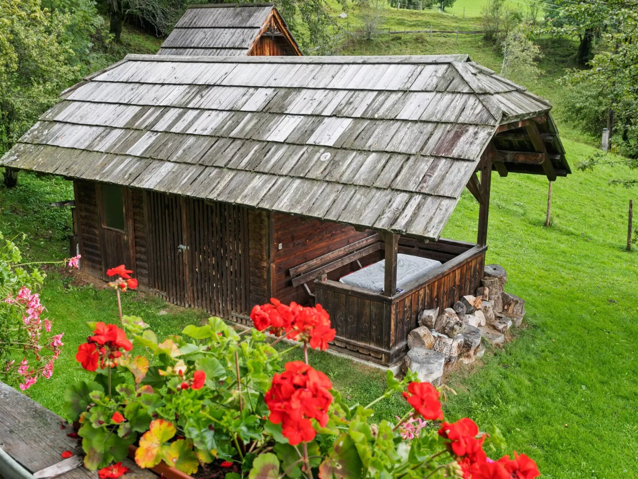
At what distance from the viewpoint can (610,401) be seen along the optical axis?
752 cm

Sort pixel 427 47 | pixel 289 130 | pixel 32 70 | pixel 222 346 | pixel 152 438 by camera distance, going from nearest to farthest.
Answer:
pixel 152 438 → pixel 222 346 → pixel 289 130 → pixel 32 70 → pixel 427 47

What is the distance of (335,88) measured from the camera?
8891 mm

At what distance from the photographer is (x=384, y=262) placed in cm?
884

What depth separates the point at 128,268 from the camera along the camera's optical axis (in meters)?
10.0

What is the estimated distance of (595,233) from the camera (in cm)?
1700

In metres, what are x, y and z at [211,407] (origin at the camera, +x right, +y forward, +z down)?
(-0.32, 1.75, 0.50)

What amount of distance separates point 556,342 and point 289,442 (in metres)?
8.60

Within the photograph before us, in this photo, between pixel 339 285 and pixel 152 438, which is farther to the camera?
pixel 339 285

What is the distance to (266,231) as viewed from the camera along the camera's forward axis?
27.6 feet

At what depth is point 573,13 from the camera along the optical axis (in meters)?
9.75

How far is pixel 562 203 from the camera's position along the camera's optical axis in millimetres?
19550

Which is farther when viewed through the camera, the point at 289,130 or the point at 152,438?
the point at 289,130

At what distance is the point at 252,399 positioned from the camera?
1.94 metres

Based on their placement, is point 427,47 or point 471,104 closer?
point 471,104

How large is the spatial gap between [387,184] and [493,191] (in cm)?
1360

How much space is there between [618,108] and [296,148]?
7.77 meters

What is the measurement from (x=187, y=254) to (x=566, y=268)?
8.87 metres

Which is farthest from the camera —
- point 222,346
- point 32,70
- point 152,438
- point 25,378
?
point 32,70

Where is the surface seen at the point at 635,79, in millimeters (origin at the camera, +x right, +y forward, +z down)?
(5407, 10065, -2726)

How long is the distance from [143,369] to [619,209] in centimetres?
2106

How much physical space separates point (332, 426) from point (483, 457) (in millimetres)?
402

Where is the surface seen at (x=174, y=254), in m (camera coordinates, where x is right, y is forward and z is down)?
(-2.34, 9.54, 0.24)
